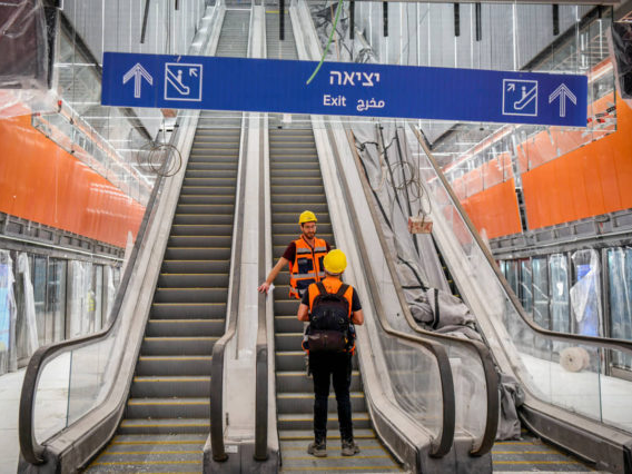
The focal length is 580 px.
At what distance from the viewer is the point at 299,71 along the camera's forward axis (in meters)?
6.48

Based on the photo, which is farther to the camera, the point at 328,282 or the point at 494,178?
the point at 494,178

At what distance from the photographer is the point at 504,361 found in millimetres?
5969

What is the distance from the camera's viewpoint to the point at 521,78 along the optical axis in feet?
22.1

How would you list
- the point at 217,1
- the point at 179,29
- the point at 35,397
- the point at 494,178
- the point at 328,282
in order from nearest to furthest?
the point at 35,397
the point at 328,282
the point at 494,178
the point at 179,29
the point at 217,1

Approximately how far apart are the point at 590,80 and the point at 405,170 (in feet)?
9.88

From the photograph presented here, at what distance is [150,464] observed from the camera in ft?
14.1

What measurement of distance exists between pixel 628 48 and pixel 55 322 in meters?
9.99

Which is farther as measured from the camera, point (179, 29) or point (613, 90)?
point (179, 29)

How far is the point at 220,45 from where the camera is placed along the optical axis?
60.3 feet

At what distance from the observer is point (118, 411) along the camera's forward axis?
16.4 ft

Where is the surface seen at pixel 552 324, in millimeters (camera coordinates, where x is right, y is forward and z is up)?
(4617, 11231, -1705)

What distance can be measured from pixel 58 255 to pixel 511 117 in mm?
7932

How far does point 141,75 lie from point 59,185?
12.7ft

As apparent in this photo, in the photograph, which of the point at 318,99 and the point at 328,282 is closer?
the point at 328,282

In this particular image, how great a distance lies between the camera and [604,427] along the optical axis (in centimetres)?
441

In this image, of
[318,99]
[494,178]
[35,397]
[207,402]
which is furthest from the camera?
[494,178]

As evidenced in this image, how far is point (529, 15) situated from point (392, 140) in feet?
11.5

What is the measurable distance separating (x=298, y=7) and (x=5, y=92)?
17.6m

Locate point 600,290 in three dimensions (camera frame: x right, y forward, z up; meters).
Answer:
(4.66, 9.42, -0.88)

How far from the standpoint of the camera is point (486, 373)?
3.91m

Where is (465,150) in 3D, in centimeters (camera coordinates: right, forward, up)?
(364, 1399, 210)

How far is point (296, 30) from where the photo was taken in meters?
18.4
